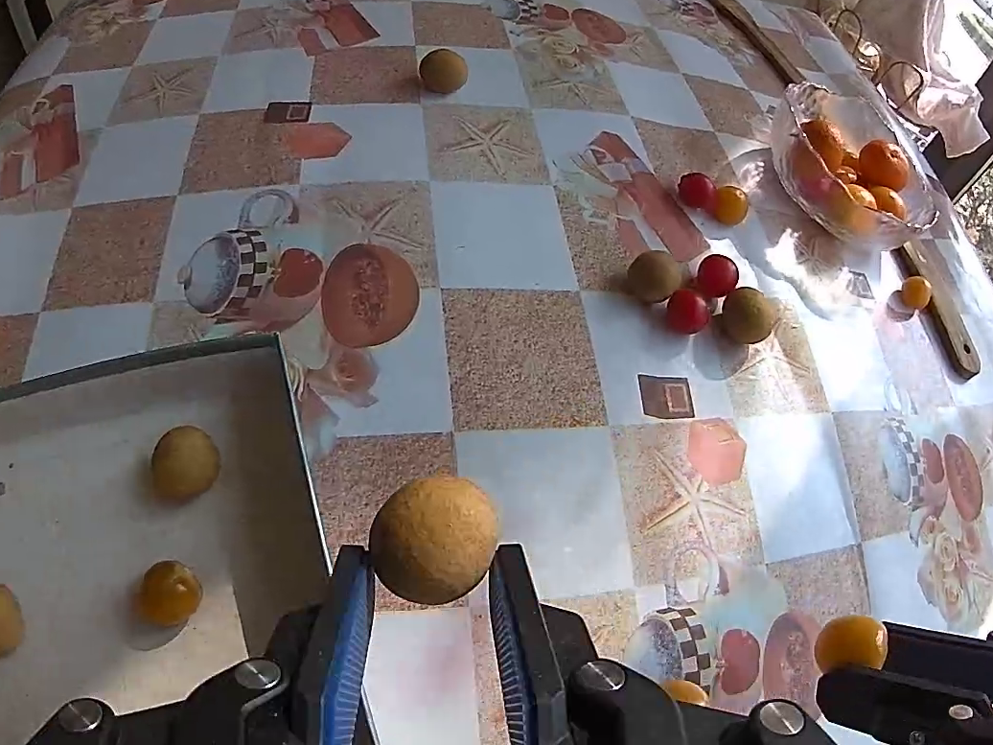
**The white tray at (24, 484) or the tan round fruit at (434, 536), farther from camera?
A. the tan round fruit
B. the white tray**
B

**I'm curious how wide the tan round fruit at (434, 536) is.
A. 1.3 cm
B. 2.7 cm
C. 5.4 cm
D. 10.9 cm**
B

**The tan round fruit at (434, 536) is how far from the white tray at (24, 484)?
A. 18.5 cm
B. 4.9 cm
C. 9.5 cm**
A

